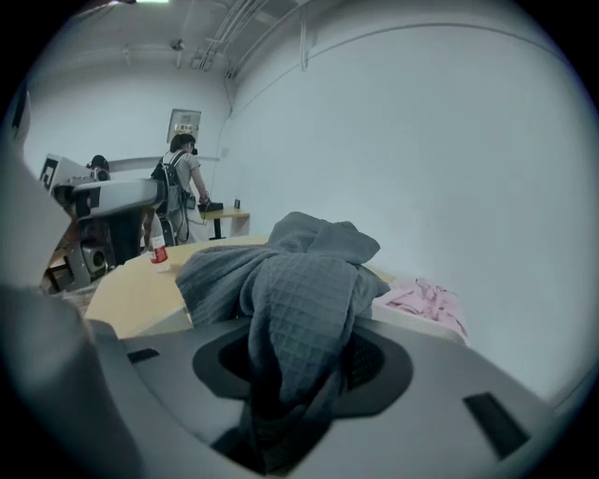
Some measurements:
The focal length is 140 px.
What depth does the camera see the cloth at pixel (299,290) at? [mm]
67 mm

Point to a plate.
I can't find the plate in this picture.

